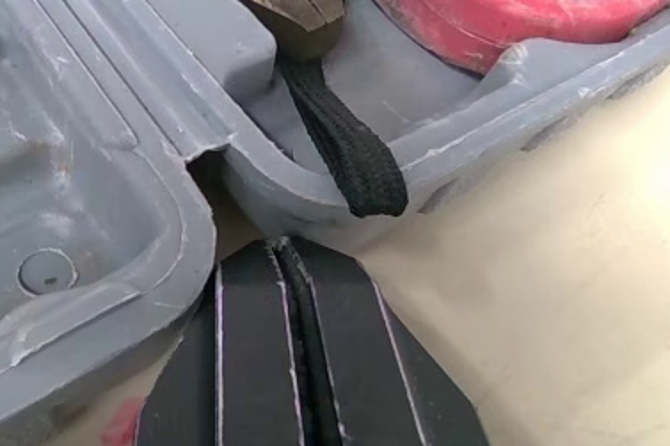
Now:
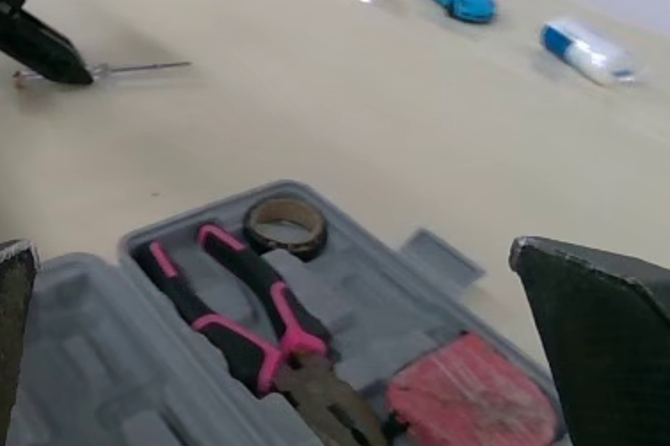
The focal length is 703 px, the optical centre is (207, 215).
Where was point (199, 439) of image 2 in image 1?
out of view
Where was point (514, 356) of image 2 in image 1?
out of view
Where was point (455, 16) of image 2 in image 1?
out of view
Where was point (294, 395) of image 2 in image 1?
out of view
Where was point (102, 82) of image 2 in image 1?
out of view
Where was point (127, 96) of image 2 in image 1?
out of view
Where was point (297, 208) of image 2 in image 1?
out of view
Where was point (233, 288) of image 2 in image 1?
out of view
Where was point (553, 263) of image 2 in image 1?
on the gripper
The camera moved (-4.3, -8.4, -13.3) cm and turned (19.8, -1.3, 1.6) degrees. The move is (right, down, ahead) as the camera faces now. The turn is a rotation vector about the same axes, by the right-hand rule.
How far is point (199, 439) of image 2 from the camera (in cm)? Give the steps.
In image 1: out of view, so can't triangulate
Depth: about 25.9 cm
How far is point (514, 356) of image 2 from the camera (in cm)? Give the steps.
In image 1: out of view, so can't triangulate
Depth: about 29.8 cm
